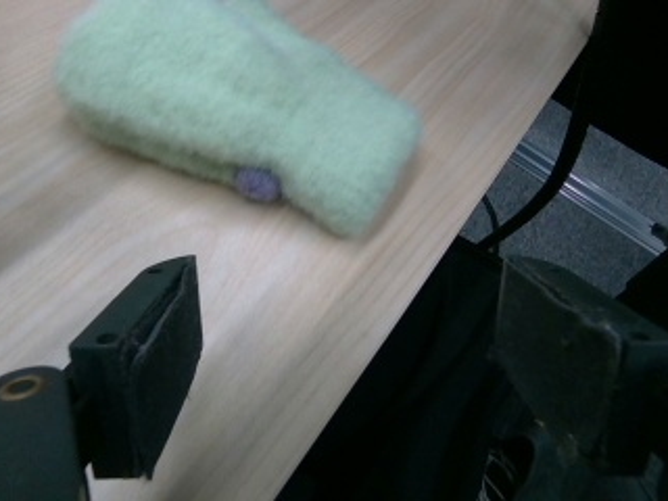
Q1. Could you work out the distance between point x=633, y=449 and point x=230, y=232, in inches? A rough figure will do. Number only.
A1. 4

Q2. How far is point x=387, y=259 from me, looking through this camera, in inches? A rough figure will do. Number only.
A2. 6

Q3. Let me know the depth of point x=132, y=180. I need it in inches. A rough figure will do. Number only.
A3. 6

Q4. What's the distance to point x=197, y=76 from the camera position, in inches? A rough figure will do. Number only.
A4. 5

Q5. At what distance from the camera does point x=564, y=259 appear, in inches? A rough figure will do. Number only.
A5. 40

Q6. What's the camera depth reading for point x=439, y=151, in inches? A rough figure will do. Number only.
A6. 7

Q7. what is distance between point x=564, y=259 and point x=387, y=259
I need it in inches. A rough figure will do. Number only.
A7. 40

